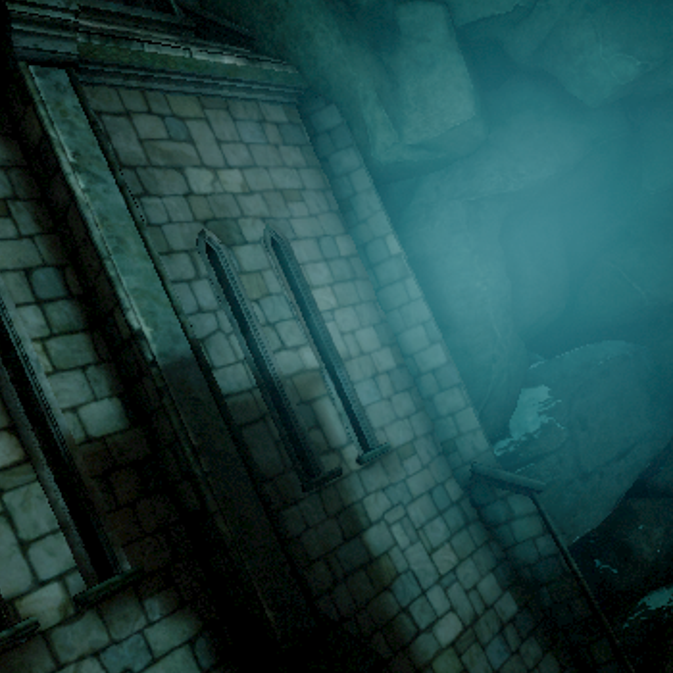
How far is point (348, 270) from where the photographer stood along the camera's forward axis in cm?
855

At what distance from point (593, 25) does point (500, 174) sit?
2157 mm

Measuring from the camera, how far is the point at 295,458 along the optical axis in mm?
6726

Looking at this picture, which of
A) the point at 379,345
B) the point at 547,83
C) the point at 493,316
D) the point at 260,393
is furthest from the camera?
the point at 547,83

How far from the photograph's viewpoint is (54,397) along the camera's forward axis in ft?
17.9

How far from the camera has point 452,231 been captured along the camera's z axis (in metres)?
9.77

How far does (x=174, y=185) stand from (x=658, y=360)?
11.5 metres

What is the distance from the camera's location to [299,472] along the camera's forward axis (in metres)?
6.68

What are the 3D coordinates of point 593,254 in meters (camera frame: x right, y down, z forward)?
(5.37, -1.62, 12.97)

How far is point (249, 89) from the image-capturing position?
28.1ft

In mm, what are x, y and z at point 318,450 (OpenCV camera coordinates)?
(-201, 1347, 6982)

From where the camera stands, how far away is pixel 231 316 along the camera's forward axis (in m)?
7.00

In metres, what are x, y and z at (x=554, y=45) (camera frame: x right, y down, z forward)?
(3.12, -4.05, 9.31)

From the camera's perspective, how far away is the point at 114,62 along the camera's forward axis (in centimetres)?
720

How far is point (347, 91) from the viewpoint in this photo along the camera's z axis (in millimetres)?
8939

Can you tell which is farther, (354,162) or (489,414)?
(489,414)

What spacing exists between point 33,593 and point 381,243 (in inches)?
238

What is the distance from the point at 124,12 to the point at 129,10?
0.11 m

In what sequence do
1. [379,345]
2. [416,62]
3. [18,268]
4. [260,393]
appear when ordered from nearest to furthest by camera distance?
[18,268] → [260,393] → [379,345] → [416,62]

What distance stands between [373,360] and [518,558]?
3.37 meters

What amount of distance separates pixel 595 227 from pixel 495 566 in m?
7.73

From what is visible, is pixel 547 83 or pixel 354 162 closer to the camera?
pixel 354 162

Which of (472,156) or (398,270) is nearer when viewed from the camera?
(398,270)
